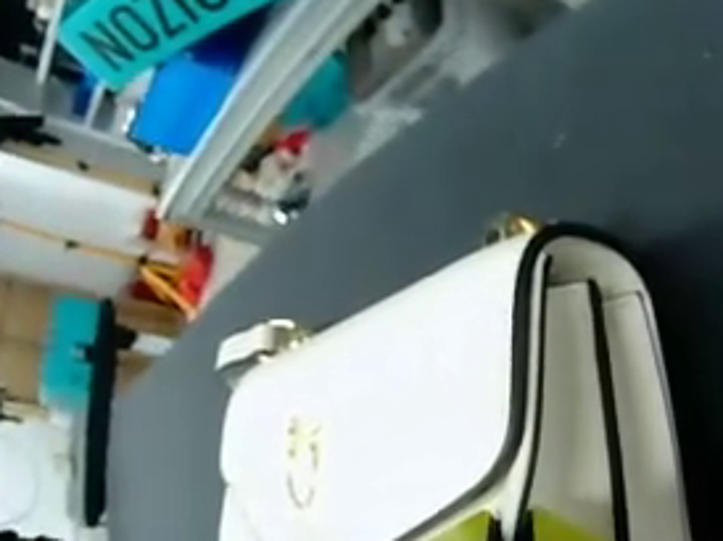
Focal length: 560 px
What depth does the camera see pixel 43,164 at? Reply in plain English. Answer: Roughly 3188mm from the viewpoint.
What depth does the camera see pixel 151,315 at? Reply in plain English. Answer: Roughly 3543mm from the viewpoint.
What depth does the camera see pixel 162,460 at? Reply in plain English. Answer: Roughly 581mm from the viewpoint.
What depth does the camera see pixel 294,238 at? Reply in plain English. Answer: Roughly 384mm from the viewpoint.
